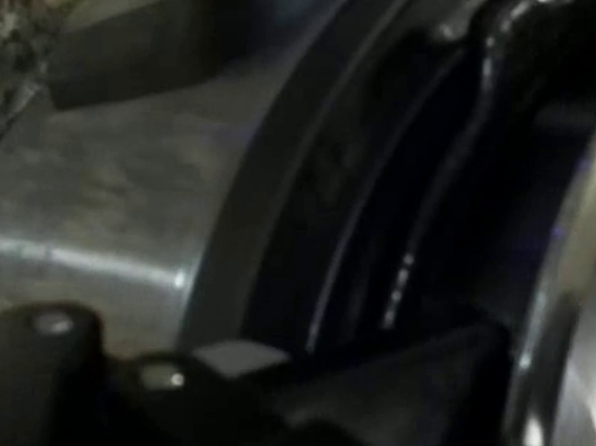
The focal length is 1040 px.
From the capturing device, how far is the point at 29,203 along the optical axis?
23.4 cm

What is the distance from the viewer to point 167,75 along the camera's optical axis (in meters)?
0.193

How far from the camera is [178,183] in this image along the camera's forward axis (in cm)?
18.1

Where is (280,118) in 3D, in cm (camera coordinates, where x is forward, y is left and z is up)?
(16.2, 0.3, 1.6)

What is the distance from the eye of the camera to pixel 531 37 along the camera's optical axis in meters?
0.153

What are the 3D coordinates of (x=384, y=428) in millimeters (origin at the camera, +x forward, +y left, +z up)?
(100, -8, -20)

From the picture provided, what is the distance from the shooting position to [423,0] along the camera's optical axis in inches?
6.30

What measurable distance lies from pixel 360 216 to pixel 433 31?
0.031 m

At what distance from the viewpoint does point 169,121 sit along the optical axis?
0.626 feet

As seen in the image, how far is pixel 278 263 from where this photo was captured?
15.5cm

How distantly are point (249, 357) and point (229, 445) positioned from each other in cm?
3.9

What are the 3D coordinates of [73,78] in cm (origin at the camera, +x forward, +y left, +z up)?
(22.3, 4.8, 3.1)

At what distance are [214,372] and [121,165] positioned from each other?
89 mm

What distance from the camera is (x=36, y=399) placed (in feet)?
0.361

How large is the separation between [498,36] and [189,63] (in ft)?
0.197

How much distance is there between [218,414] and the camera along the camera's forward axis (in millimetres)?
109

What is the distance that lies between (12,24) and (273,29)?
0.526 ft
